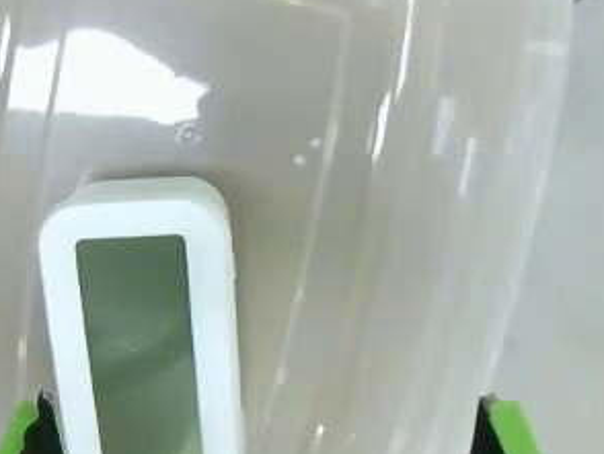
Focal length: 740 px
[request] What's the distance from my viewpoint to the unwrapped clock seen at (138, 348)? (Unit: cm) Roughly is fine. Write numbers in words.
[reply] twenty-six centimetres
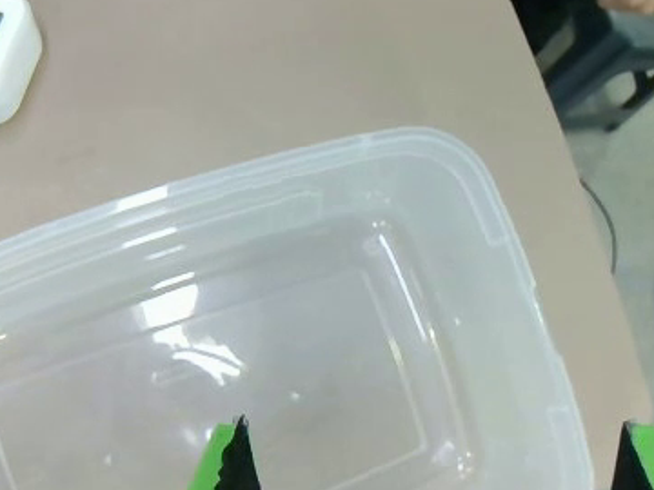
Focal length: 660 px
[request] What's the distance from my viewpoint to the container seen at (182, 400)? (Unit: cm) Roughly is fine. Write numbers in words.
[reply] thirty-five centimetres
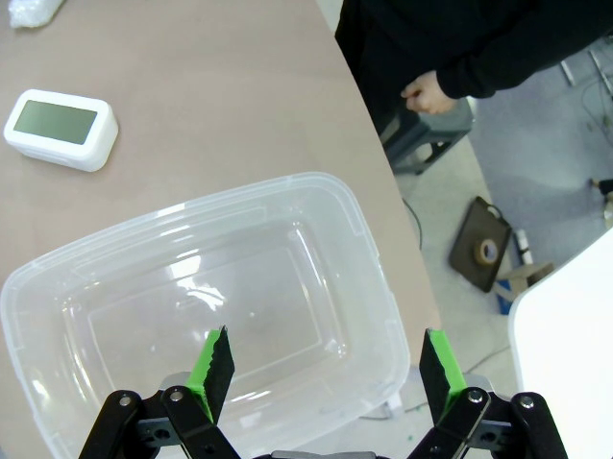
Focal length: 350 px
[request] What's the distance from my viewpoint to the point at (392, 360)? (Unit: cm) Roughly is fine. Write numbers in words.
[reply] twenty-eight centimetres
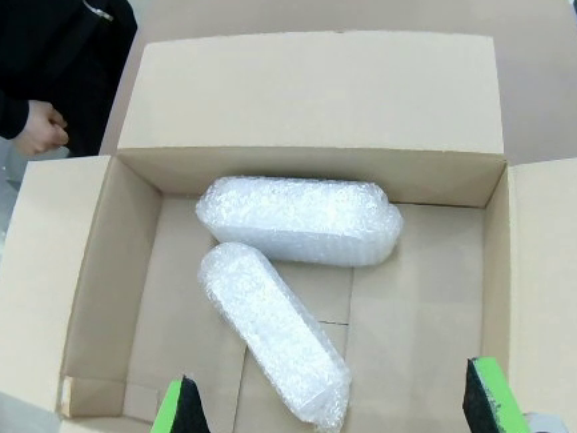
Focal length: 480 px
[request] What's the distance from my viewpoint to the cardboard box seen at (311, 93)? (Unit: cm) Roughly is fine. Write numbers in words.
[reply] forty centimetres
